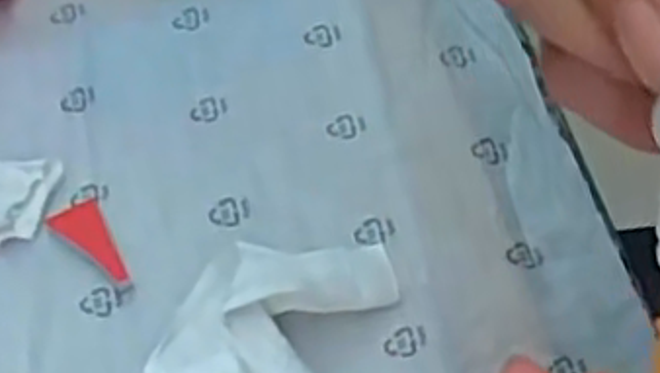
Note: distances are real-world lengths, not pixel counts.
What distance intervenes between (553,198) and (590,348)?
52 millimetres

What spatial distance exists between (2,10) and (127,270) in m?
0.126

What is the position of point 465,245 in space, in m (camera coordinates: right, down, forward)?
(0.040, 0.017, 0.342)

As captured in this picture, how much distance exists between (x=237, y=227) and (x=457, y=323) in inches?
2.99

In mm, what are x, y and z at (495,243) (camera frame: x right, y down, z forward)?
(49, 17, 342)

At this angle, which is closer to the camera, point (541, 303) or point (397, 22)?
point (541, 303)

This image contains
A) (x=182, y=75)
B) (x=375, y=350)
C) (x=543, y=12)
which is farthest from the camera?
(x=182, y=75)

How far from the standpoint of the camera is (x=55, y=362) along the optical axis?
0.340 metres

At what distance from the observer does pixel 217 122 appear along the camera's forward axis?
376 mm

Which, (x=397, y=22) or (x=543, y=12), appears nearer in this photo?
(x=543, y=12)

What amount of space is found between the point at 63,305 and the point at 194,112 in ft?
0.247

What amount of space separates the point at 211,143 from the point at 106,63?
2.02 inches

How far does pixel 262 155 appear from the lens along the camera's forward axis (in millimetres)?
367

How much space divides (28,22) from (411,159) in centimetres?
15.1

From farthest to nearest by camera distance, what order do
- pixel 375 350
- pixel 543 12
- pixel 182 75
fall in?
pixel 182 75
pixel 375 350
pixel 543 12

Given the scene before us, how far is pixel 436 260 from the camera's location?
1.116ft

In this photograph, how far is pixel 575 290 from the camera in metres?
0.332

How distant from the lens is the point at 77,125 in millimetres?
386

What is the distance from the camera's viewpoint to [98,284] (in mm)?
350

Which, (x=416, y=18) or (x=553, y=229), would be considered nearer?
(x=553, y=229)

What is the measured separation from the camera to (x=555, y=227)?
1.132ft

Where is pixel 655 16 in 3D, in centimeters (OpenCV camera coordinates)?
(4.3, -2.3, 15.3)

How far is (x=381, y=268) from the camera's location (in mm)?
334
